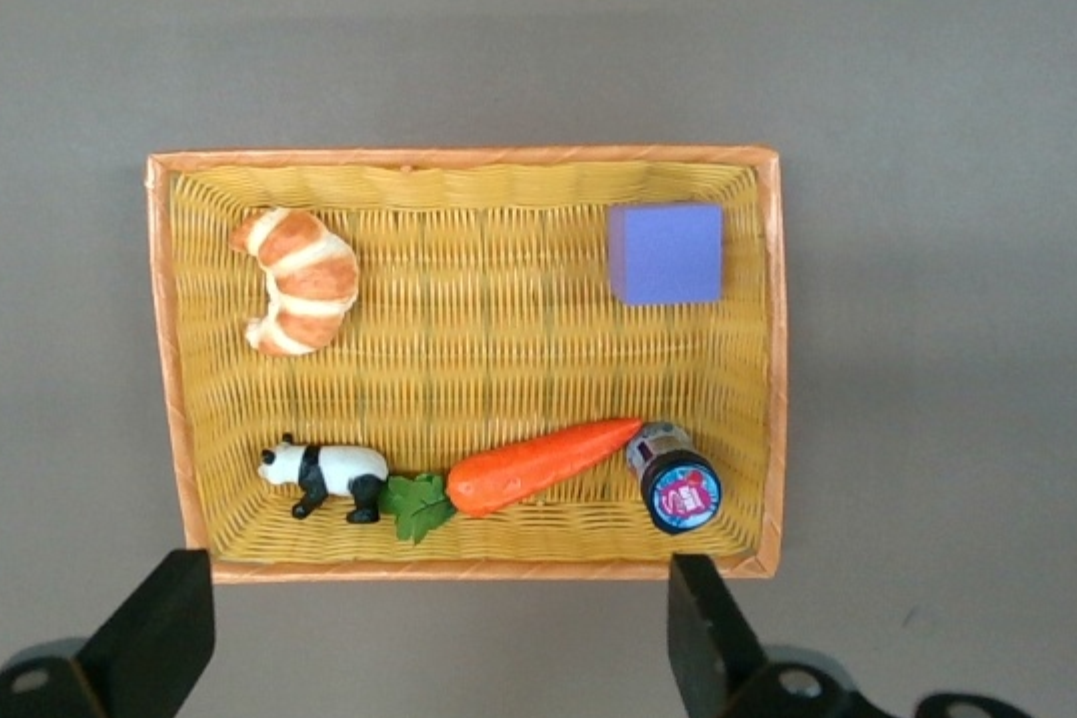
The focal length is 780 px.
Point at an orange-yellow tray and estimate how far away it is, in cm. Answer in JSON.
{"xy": [483, 321], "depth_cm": 55.2}
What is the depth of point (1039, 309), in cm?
55.9
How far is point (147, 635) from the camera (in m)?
0.121
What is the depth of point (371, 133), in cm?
53.9
